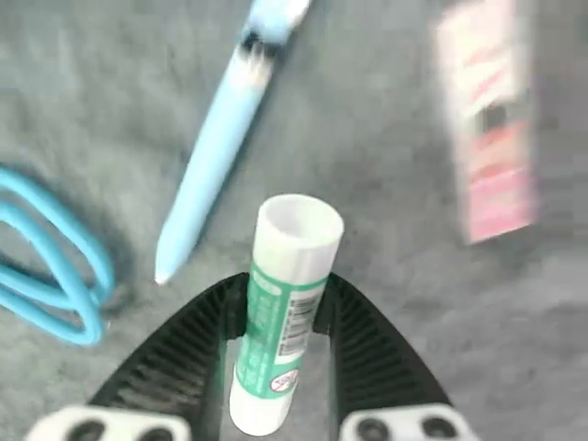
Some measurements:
how much farther is the spot at pixel 502,356 compared to the spot at pixel 355,98
Answer in centimeters. about 4.1 centimeters
Distance of the spot at pixel 231,148 from the lens in centimeters? about 11.3 centimeters
Now find how far the spot at pixel 502,356 is from the spot at pixel 437,29. Answer in centimeters. about 11.7 centimeters
What's the depth to the spot at pixel 437,29 in centimeters? about 10.5 centimeters
What's the camera's distance to the spot at pixel 244,49 in centimeters? about 10.2 centimeters
Give me the depth of the spot at pixel 294,77. Answer in centimeters. about 11.1 centimeters
